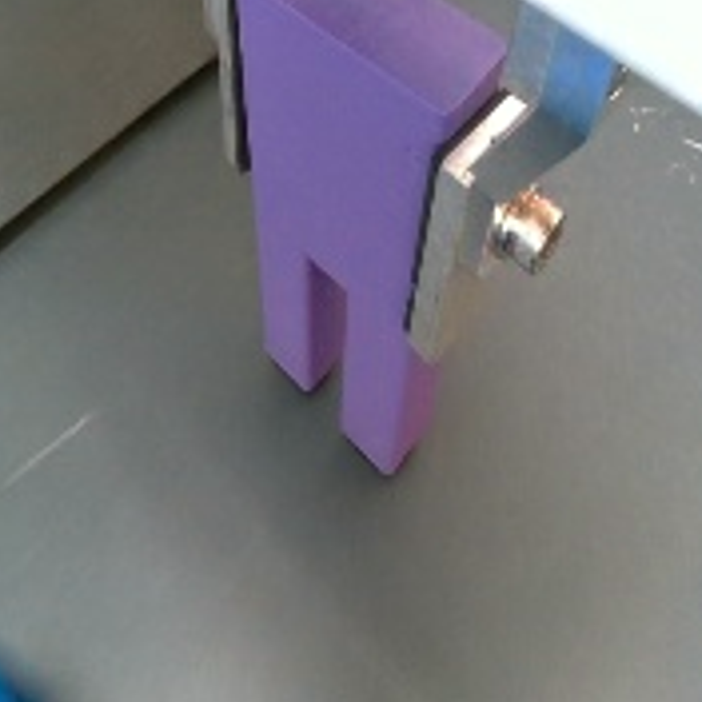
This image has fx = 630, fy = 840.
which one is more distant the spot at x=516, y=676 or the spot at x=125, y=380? the spot at x=125, y=380
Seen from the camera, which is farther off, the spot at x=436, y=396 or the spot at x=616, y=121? the spot at x=616, y=121
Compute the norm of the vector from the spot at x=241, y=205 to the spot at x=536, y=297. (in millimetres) 112 mm
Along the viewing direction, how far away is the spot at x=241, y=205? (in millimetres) 240 mm
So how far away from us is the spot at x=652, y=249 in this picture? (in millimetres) 237 mm
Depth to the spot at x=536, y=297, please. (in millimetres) 225 mm
